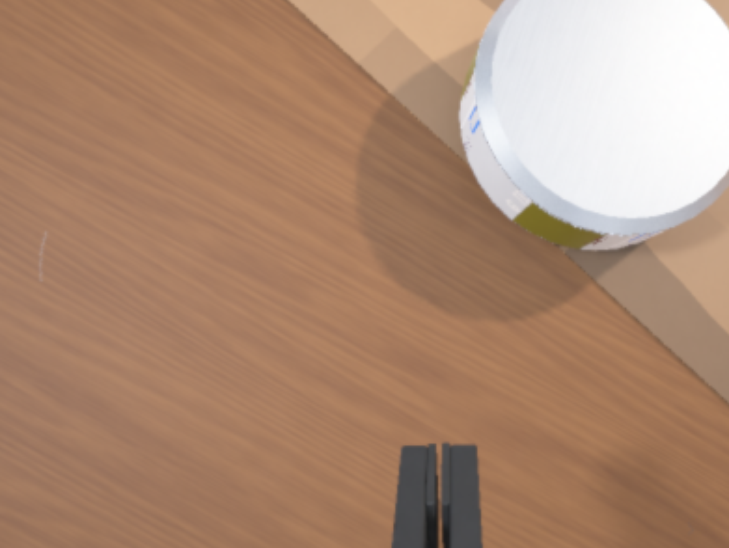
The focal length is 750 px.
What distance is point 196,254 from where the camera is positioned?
0.232 meters

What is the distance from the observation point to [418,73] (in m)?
0.241

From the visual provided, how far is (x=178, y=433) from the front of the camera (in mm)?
225

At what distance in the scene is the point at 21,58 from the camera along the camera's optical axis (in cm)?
23.8

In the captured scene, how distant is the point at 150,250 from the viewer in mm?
232

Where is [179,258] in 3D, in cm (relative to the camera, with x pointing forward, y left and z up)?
(23.2, 5.4, 0.5)

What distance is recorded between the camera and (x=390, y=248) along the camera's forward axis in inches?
9.22

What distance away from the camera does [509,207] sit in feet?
0.732

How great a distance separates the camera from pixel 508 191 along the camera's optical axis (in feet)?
0.701

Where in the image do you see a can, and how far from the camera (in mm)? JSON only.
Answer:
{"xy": [605, 105], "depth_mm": 205}

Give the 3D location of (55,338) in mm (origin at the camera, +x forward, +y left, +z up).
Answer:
(227, 88, -18)
